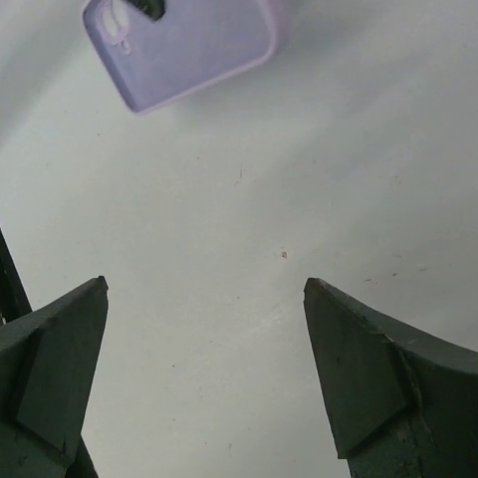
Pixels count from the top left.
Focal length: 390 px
> Is my end effector aligned on the lilac case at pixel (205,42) inside 5 centimeters? Answer yes or no.
yes
> What's the approach distance from the fingertips to the lilac case? Report lengths in cm.
13.0 centimeters
